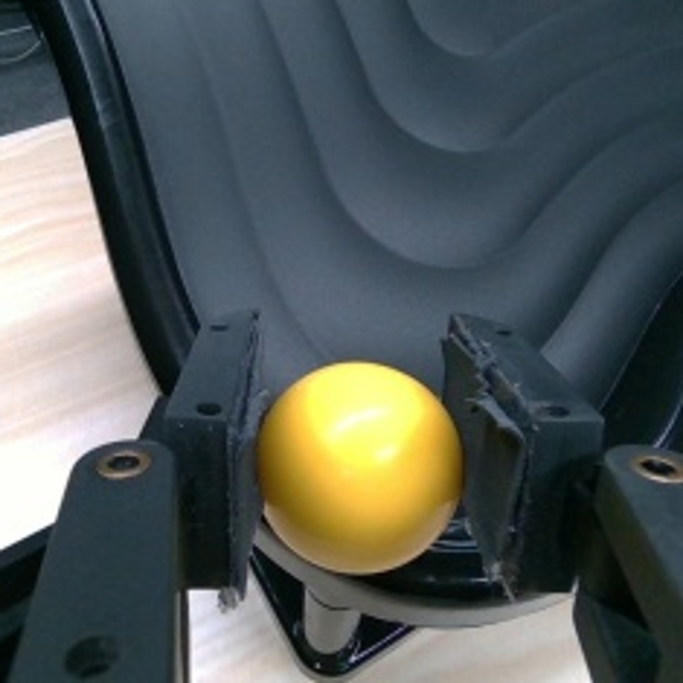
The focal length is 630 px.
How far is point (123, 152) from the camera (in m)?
0.128
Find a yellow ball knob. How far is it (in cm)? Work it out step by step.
Position in the image: (356, 466)
Edges: (358, 361), (358, 574)
Apparent span = 574 - 361 = 213 px
Real span ≈ 3.0 cm
Depth = focal length · real span / apparent span = 630 · 3.0 / 213 = 8.9 cm
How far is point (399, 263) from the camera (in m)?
0.168
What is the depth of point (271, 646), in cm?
20.3
